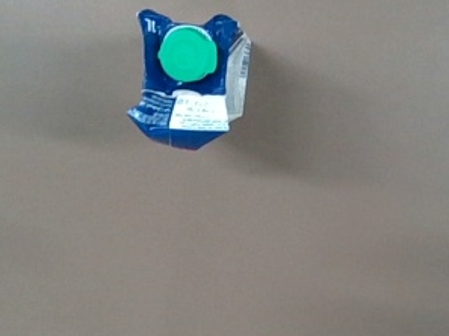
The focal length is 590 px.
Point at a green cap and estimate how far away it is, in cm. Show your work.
Location: (189, 50)
Opposite edges: (175, 28), (200, 78)
Apparent size = sqrt((200 - 175)^2 + (78 - 28)^2) = 56 px
Real size: about 3.2 cm
Distance = focal length * real size / apparent size = 590 * 3.2 / 56 = 33.7 cm
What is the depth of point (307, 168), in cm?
55.1
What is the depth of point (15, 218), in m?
0.57
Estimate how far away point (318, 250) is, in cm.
56.3
